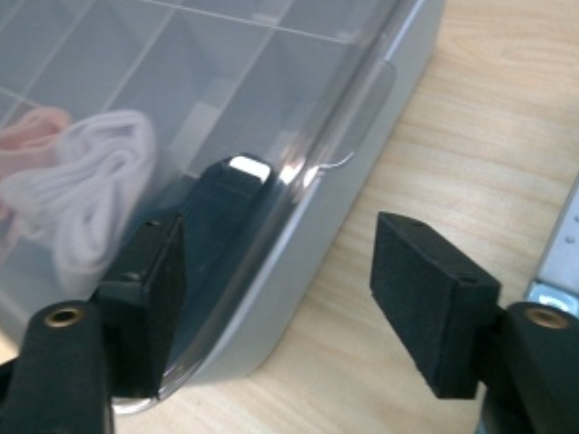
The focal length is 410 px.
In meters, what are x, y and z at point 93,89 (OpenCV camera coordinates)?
(-0.102, -0.067, 0.204)

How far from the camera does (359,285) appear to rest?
194 millimetres

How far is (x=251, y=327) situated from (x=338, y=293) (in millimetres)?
67

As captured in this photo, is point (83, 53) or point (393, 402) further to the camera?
point (83, 53)

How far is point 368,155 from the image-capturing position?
0.191m

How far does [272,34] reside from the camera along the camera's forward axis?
0.627 feet

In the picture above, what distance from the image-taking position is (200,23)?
20.6 cm

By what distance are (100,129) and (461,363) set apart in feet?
0.485

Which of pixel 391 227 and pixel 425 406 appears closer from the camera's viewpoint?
pixel 391 227

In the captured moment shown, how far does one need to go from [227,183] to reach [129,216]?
0.042m

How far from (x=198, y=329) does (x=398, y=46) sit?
0.395ft

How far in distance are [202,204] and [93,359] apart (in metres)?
0.079

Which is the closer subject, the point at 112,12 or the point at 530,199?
the point at 530,199

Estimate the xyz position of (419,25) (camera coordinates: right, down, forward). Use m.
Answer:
(0.051, -0.076, 0.169)

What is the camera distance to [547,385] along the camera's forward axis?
2.26 inches

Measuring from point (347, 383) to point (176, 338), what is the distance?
0.302 ft

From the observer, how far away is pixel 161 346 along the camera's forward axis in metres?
0.077

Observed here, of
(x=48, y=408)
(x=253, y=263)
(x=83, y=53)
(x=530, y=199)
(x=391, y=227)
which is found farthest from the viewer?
(x=83, y=53)

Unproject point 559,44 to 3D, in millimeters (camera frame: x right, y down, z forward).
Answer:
(133, -86, 219)

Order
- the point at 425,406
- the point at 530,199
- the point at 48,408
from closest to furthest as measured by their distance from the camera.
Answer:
the point at 48,408
the point at 425,406
the point at 530,199

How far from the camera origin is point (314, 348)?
0.188 metres

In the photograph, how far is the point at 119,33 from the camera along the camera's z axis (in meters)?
0.216

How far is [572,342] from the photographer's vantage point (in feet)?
0.216
